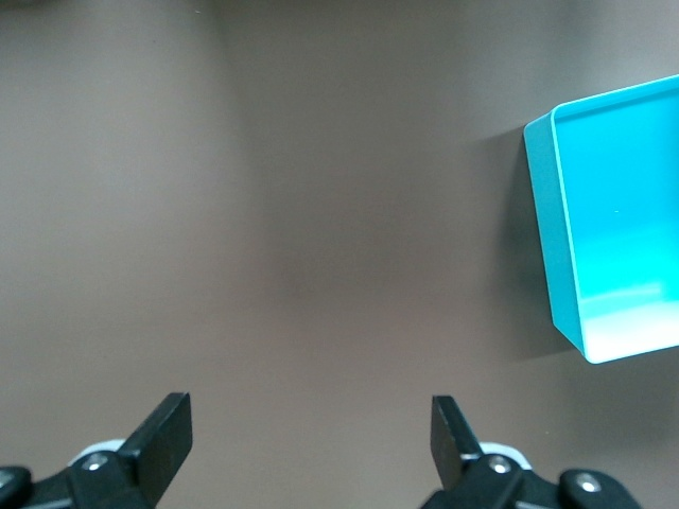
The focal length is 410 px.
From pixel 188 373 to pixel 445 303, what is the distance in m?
0.40

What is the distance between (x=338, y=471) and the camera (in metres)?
0.65

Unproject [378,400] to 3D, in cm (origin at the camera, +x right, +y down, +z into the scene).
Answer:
(5.5, 22.0, 62.6)

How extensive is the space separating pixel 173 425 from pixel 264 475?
599 millimetres

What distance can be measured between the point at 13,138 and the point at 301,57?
1.361ft

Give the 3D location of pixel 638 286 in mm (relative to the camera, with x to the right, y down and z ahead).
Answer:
(430, 45, 591)

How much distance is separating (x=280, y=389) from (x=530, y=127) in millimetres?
511

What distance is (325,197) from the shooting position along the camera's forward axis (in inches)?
22.58

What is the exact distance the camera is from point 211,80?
54.7cm

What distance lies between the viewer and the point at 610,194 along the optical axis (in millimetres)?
570

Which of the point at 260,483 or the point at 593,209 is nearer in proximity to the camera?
the point at 593,209

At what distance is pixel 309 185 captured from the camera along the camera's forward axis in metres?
0.57

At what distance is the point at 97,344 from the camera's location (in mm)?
615

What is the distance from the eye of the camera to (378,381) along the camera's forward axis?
2.037ft

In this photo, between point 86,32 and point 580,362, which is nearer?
point 86,32

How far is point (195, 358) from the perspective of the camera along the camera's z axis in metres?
0.62
